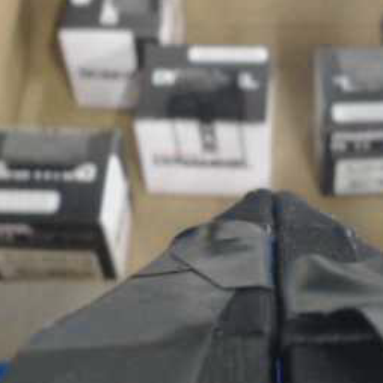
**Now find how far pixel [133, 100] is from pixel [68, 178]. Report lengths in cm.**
9.1

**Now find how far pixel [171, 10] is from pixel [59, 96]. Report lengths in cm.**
6.9

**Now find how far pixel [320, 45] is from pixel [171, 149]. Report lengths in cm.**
11.5

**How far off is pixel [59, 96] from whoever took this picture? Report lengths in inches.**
18.2

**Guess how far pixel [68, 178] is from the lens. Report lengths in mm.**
370

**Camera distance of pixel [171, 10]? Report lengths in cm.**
44.1

